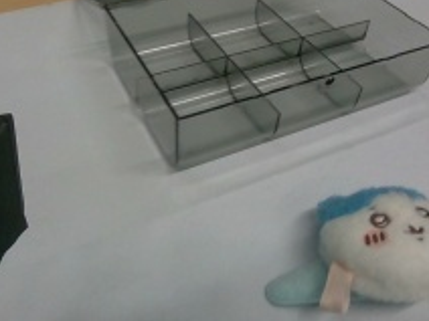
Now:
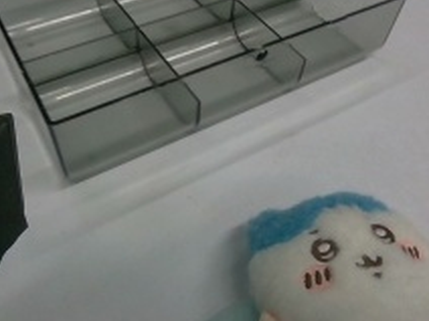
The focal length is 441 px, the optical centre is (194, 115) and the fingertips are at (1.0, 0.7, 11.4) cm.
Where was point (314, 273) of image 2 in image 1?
[372, 235]
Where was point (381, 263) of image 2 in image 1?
[422, 231]
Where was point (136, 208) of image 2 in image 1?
[227, 192]
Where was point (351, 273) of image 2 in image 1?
[400, 236]
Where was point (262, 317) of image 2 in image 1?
[331, 267]
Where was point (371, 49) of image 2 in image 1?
[414, 85]
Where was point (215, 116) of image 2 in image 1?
[287, 128]
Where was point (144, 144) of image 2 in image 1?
[232, 145]
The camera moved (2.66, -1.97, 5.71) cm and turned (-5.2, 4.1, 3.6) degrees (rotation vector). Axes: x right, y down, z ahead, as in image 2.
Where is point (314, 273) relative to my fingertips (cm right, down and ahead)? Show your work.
Same point in image 1: (372, 235)
Lens distortion: small
Without the rotation = (372, 235) rotated by (5.2, -4.1, -3.6) degrees = (339, 181)
Parallax in y = 181 - 273 = -92 px
Pixels from centre = 181 - 115 = 66 px
Depth = (focal length * move down - pixels from centre * move ahead) / parallax = (441 * (-1.97) - 66 * 5.71) / (-92) = (-868.77 - 376.86) / (-92) = -1245.63 / (-92) = 13.5 cm
Right of the camera = (x - centre x) * depth / focal length = (314 - 194) * 13.5 / 441 = 3.7 cm
Down from the camera = (y - centre y) * depth / focal length = (273 - 115) * 13.5 / 441 = 4.8 cm
Offset = (right, down, depth) - fingertips = (3.7, 4.8, 13.5) - (1.0, 0.7, 11.4) = (2.7, 4.1, 2.1) cm
Would closing now pinch that exact spot? no
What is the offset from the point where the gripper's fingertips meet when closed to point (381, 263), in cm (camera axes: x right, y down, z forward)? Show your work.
Same point in image 1: (422, 231)
Lens distortion: small
Without the rotation = (422, 231) rotated by (5.2, -4.1, -3.6) degrees = (385, 173)
Parallax in y = 173 - 263 = -90 px
Pixels from centre = 173 - 115 = 58 px
Depth = (focal length * move down - pixels from centre * move ahead) / parallax = (441 * (-1.97) - 58 * 5.71) / (-90) = (-868.77 - 331.18) / (-90) = -1199.95 / (-90) = 13.3 cm
Right of the camera = (x - centre x) * depth / focal length = (381 - 194) * 13.3 / 441 = 5.6 cm
Down from the camera = (y - centre y) * depth / focal length = (263 - 115) * 13.3 / 441 = 4.5 cm
Offset = (right, down, depth) - fingertips = (5.6, 4.5, 13.3) - (1.0, 0.7, 11.4) = (4.6, 3.8, 1.9) cm
Would closing now pinch that exact spot? no
